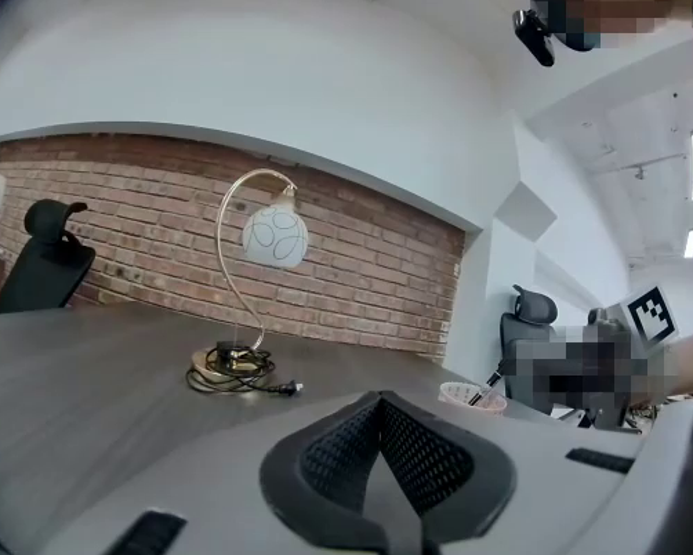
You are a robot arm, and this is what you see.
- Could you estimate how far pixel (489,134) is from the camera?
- around 927 millimeters
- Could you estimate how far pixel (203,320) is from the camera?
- around 682 millimeters
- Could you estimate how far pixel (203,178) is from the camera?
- around 753 millimeters
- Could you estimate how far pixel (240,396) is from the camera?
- around 296 millimeters
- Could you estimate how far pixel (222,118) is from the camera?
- around 649 millimeters
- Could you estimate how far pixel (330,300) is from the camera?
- around 847 millimeters
